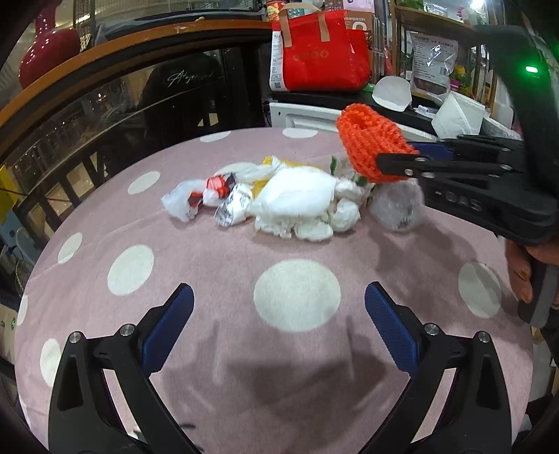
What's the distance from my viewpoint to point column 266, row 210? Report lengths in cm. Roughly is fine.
Approx. 17 centimetres
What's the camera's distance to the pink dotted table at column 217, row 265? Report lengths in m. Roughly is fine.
Approx. 0.20 metres
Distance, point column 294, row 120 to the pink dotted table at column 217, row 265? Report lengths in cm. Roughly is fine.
Approx. 55 centimetres
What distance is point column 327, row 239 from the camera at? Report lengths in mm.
Approx. 208 millimetres
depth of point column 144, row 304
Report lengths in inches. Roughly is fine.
Approx. 7 inches
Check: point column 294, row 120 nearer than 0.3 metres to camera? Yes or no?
No
